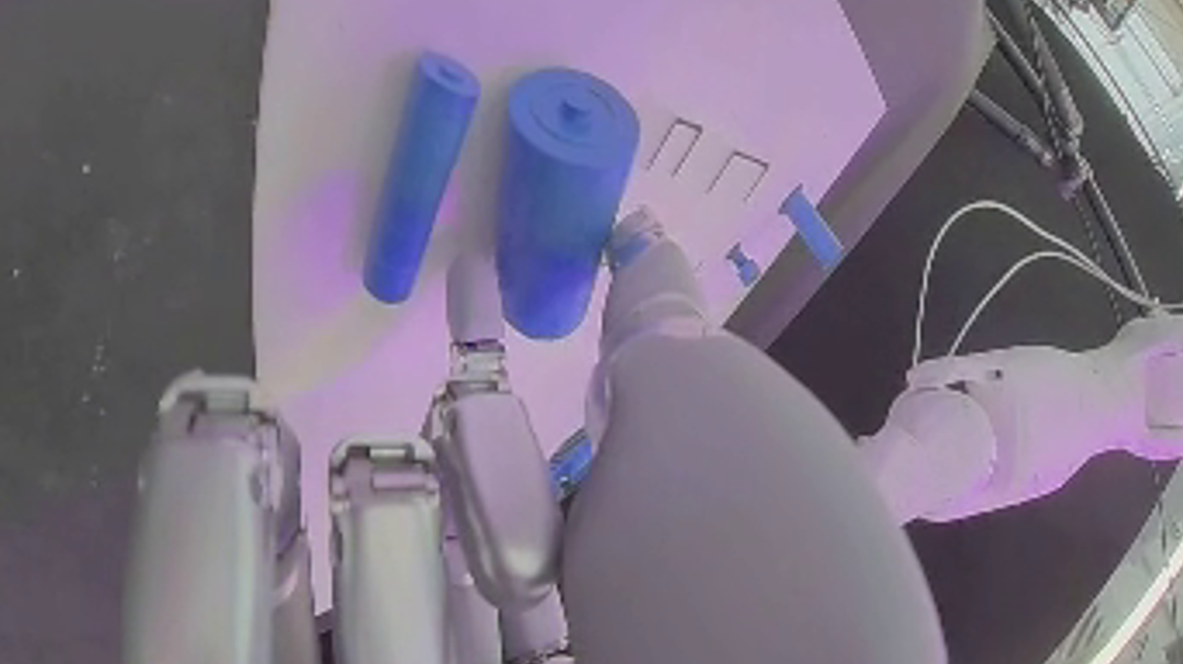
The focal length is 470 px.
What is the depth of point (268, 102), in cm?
7.6
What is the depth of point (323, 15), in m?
0.07
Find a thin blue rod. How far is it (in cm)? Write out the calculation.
Position in the image: (416, 178)
Edges: (388, 303), (452, 59)
Apparent size = √((452 - 388)² + (303 - 59)²) = 252 px
Real size ≈ 5.1 cm
Distance from the camera = focal length · real size / apparent size = 470 · 5.1 / 252 = 9.5 cm
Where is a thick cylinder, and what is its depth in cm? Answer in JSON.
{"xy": [562, 195], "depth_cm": 10.7}
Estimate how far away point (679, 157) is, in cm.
15.7
